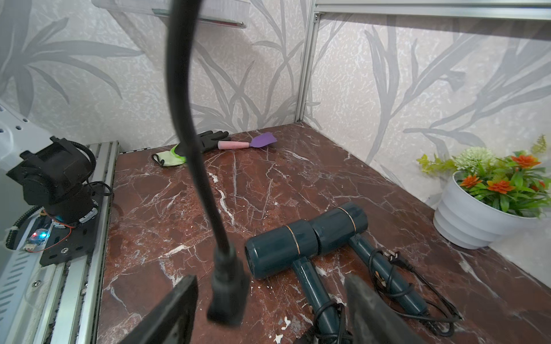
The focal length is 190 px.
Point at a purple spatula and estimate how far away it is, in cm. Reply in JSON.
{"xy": [265, 139], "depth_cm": 68.0}
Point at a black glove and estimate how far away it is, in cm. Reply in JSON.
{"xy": [209, 138], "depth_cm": 64.6}
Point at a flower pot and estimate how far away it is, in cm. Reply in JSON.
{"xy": [467, 221], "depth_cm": 37.3}
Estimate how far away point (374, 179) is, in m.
0.574
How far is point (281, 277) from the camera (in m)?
0.338
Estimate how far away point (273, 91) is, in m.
0.816
